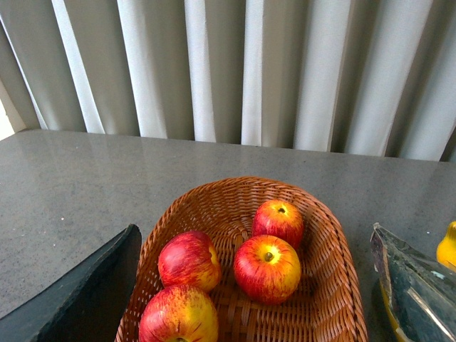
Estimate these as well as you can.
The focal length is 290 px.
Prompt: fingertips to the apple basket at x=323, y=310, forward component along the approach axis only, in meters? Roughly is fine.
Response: 0.11 m in the pointing direction.

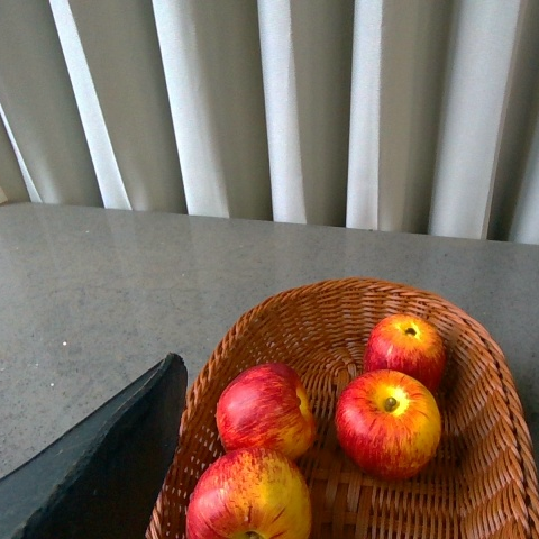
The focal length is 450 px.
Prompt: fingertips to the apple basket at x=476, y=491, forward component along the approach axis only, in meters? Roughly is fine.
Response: 0.11 m in the pointing direction.

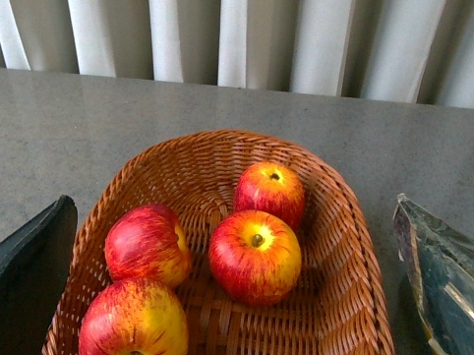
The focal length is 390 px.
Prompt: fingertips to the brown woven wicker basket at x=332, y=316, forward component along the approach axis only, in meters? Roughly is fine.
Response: 0.11 m in the pointing direction.

